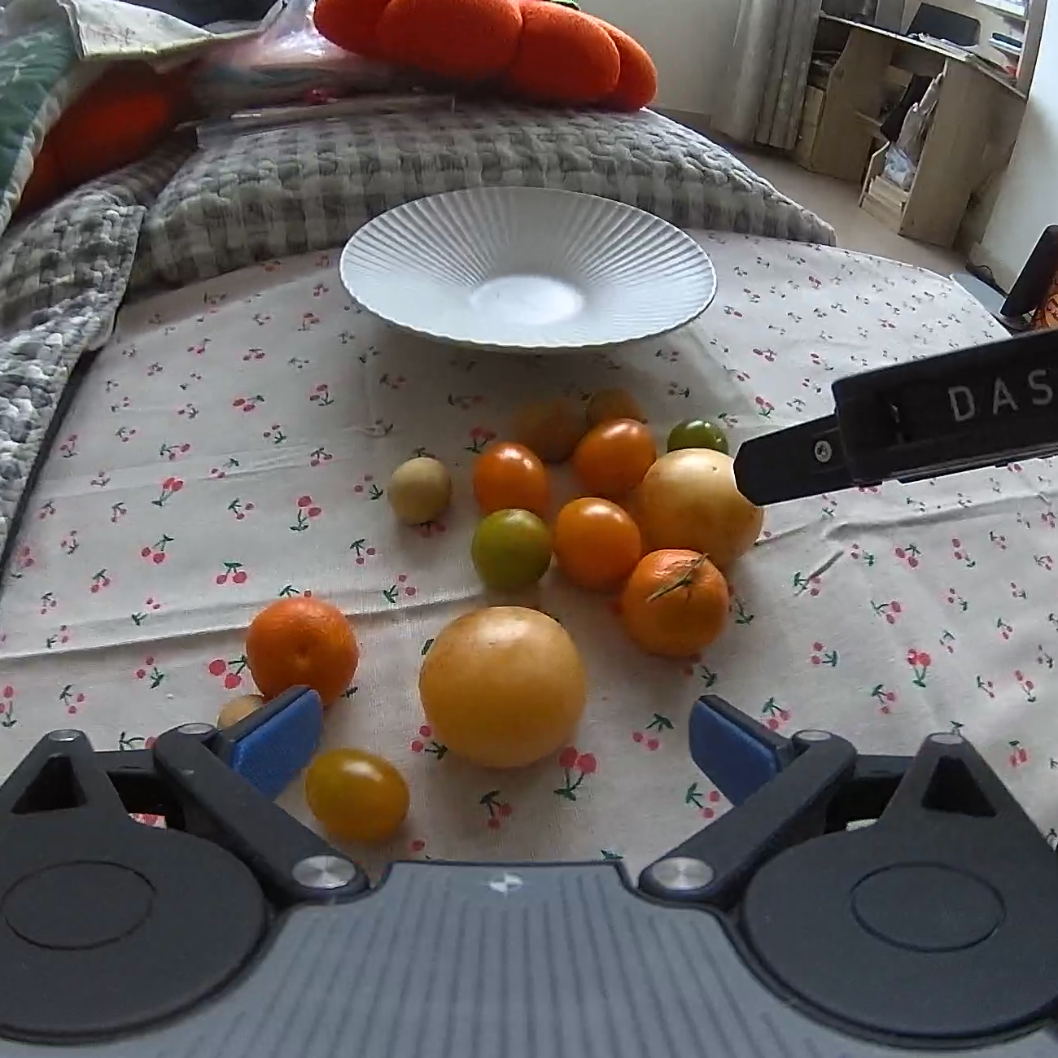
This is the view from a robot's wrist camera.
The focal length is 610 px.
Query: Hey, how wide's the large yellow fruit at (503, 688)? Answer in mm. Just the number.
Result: 50
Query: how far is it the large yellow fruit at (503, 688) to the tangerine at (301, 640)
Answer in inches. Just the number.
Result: 2.6
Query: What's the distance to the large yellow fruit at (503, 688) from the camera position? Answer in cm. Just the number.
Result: 17.1
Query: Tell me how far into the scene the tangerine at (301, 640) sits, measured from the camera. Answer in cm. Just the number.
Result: 18.3
